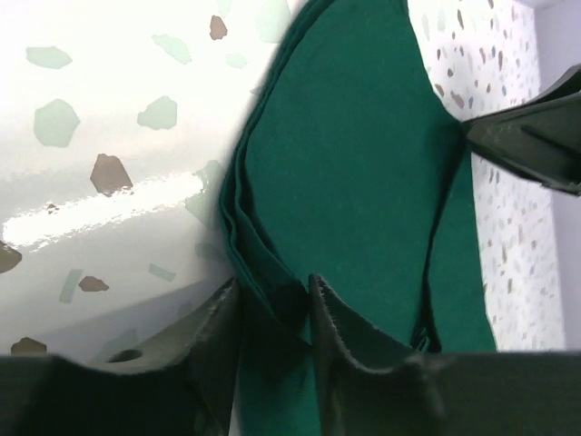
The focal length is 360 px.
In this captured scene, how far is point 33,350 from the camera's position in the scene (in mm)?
102

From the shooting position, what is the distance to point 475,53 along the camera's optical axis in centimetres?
35.9

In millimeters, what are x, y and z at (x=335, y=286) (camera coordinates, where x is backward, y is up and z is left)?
(-195, -36, -21)

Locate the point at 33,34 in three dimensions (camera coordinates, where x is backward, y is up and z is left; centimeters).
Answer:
(-10.4, 5.5, 7.8)

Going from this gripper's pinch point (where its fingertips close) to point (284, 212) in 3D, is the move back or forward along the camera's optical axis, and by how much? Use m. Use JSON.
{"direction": "forward", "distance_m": 0.022}

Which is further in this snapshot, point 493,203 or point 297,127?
point 493,203

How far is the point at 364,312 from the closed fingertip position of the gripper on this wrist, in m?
0.086

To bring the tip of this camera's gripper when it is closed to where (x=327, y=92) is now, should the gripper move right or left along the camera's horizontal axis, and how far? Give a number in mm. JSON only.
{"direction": "right", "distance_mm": 25}

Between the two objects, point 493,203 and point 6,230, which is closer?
point 6,230

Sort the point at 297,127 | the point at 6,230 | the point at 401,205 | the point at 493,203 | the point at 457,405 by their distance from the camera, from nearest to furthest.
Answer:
the point at 457,405
the point at 6,230
the point at 297,127
the point at 401,205
the point at 493,203

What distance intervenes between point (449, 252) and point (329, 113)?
162 millimetres

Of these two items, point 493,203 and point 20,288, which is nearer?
point 20,288

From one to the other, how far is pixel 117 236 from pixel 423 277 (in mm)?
215

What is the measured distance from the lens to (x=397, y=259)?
0.787 ft

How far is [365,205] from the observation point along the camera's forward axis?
0.216 meters

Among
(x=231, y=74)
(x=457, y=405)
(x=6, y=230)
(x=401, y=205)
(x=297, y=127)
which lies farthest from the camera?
(x=401, y=205)

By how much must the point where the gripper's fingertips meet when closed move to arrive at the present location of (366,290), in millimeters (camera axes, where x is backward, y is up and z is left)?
(-66, -18, -51)

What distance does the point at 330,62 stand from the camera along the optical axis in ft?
0.645

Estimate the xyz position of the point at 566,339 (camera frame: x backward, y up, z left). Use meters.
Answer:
(-0.671, -0.227, -0.519)

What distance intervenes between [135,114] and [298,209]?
0.084 m

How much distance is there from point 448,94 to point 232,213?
253 millimetres

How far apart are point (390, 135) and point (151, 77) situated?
0.159m

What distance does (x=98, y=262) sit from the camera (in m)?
0.115

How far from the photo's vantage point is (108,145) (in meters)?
0.117

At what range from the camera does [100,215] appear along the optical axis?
4.54 inches

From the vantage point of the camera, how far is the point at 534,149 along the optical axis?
24.2 centimetres

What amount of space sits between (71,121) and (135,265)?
5.1cm
